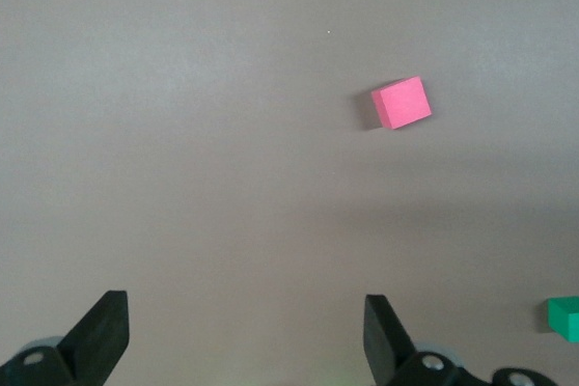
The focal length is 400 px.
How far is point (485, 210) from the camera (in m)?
0.651
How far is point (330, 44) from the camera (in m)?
0.620
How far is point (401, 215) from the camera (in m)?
0.657
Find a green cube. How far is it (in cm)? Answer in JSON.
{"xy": [574, 316], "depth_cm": 62.2}
